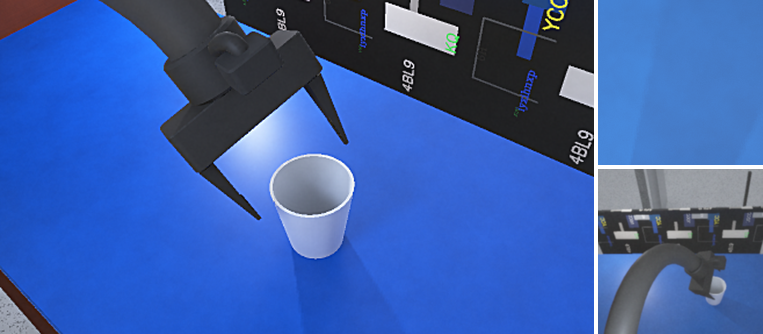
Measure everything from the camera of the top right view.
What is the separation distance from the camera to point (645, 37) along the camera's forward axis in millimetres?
302

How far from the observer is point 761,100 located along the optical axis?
0.882 ft

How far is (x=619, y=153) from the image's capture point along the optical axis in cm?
26.6

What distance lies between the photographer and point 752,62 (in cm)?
28.1

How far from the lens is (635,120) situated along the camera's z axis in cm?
27.5

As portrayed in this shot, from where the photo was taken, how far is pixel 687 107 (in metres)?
0.274

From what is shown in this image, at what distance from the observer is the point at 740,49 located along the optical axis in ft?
0.939
